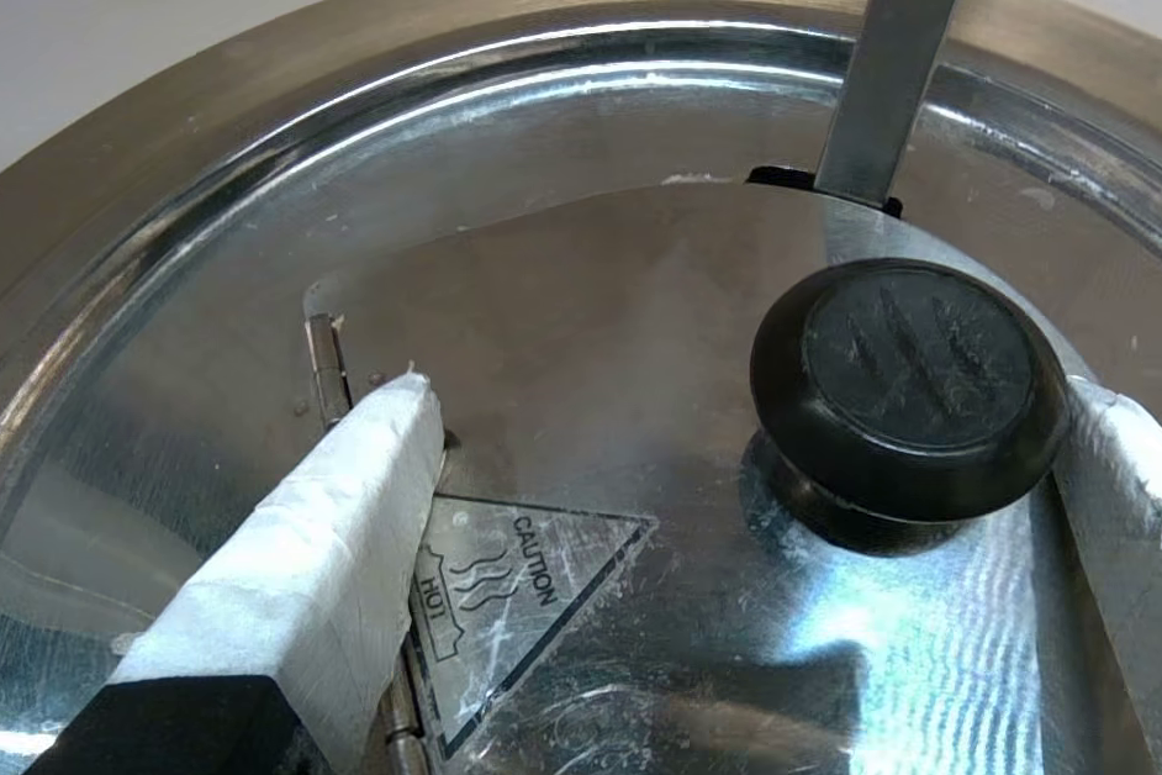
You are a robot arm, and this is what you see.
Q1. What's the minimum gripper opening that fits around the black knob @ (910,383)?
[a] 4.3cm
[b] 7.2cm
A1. a

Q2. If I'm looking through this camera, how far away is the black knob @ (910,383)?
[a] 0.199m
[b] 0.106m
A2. b

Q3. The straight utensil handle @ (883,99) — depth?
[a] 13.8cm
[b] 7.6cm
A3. a

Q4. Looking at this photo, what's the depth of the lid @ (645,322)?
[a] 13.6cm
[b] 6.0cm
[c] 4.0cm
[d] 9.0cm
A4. a

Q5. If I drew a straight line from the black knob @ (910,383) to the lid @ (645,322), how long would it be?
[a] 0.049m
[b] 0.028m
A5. a

